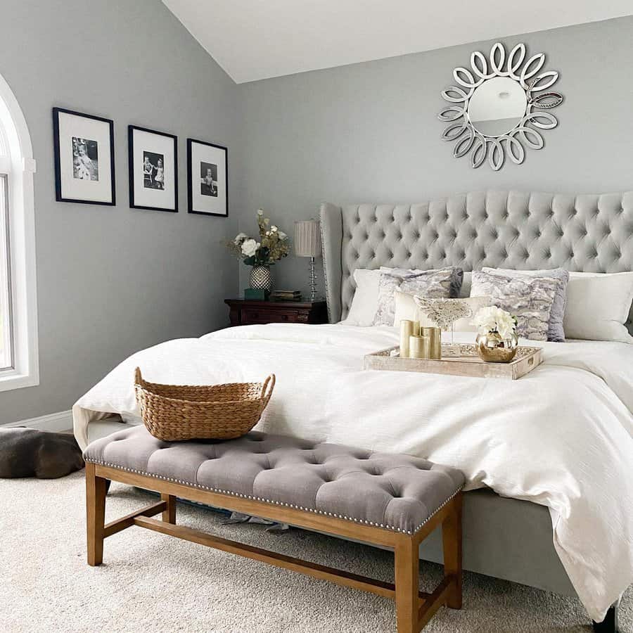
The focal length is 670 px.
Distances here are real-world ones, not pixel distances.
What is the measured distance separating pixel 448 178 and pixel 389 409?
2.81 metres

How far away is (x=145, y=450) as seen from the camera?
94.3 inches

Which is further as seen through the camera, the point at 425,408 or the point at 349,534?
the point at 425,408

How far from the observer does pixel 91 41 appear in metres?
4.36

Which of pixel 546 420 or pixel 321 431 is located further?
pixel 321 431

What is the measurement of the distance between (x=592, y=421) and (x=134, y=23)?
405 centimetres

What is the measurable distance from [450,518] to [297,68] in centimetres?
417

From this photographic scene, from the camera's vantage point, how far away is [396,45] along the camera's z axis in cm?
486

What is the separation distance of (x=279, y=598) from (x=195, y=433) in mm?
633

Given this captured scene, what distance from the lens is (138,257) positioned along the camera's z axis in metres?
4.82

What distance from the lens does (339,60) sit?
16.9 feet

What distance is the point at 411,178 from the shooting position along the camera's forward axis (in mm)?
4957

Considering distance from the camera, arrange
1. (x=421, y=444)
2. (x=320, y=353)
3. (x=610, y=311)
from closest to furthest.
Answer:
(x=421, y=444)
(x=320, y=353)
(x=610, y=311)

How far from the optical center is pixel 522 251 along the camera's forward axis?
4.41 m

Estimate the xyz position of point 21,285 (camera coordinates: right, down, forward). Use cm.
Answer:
(-178, -18, 407)

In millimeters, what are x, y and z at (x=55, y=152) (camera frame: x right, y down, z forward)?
(-1611, -1008, 4160)

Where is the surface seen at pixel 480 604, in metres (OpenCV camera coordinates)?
(0.55, 0.96, 2.25)

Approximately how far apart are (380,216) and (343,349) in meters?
2.03

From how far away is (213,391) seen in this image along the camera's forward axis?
2.72 m

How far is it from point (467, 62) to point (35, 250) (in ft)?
10.2

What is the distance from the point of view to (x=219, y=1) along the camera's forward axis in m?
4.82

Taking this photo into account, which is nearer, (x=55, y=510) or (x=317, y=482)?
(x=317, y=482)

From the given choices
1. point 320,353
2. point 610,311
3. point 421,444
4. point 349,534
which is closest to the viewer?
point 349,534
